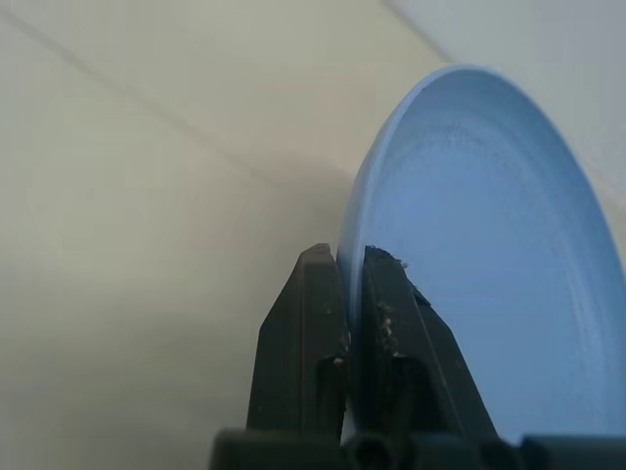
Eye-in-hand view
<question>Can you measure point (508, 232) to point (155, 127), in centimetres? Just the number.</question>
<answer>17.5</answer>
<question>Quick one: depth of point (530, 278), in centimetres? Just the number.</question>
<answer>18.3</answer>
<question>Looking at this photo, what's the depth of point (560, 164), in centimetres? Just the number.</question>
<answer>18.7</answer>
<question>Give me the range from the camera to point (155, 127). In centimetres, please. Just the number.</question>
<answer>18.8</answer>
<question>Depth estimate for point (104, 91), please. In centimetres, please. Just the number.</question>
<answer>18.3</answer>
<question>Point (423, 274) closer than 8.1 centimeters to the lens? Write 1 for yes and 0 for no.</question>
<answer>0</answer>
